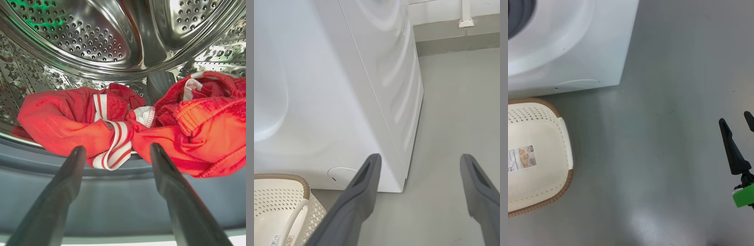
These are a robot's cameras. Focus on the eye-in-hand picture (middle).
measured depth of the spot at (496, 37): 0.791 metres
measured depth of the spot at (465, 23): 0.865 metres
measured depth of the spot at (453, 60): 0.857 metres
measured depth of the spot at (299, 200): 0.511 metres
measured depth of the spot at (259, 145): 0.444 metres
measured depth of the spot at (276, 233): 0.515 metres
